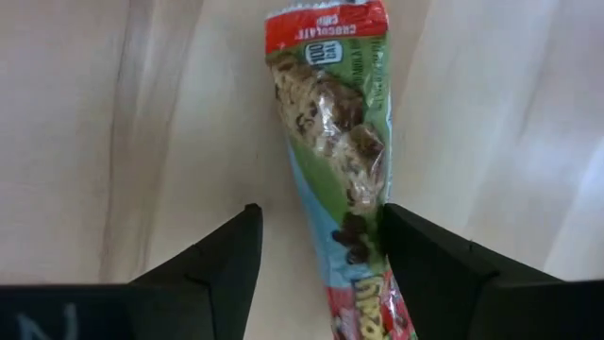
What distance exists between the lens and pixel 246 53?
0.337 ft

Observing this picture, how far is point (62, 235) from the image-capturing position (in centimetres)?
10.7

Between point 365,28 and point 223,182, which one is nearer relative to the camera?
point 365,28

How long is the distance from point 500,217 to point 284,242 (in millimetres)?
91

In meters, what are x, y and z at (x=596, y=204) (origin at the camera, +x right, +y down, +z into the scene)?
(0.129, 0.016, 0.132)

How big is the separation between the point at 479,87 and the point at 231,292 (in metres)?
0.112

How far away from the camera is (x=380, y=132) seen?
0.306 ft

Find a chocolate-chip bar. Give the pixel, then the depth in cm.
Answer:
(332, 142), 9.3 cm

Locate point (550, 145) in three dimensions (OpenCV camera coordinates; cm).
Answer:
(10.2, -0.9, 12.4)

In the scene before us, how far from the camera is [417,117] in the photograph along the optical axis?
0.115m

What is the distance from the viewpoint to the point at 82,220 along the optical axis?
107mm

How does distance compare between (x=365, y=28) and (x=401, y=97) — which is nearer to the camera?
(x=365, y=28)

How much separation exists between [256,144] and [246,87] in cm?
2.0

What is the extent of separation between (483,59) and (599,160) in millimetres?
70

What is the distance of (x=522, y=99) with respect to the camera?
0.389 ft

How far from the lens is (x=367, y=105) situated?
0.091 m

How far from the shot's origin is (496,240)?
0.130m

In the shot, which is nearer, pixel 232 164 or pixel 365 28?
pixel 365 28
